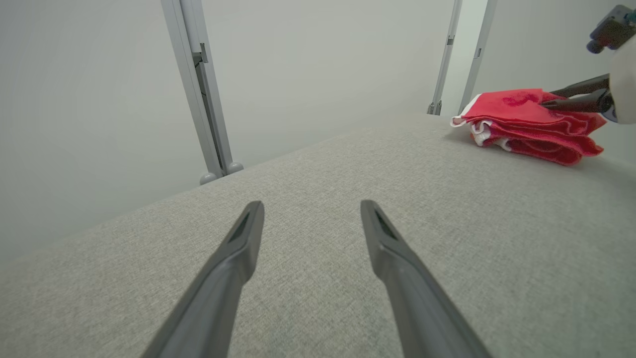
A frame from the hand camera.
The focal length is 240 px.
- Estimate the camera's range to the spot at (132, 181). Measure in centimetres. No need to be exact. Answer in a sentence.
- The spot at (132, 181) lies at roughly 47 cm from the camera.
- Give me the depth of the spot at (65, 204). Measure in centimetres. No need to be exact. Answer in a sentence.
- The scene depth at the spot at (65, 204) is 41 cm.
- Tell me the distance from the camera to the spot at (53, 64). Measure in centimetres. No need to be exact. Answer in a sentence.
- The scene depth at the spot at (53, 64) is 33 cm.
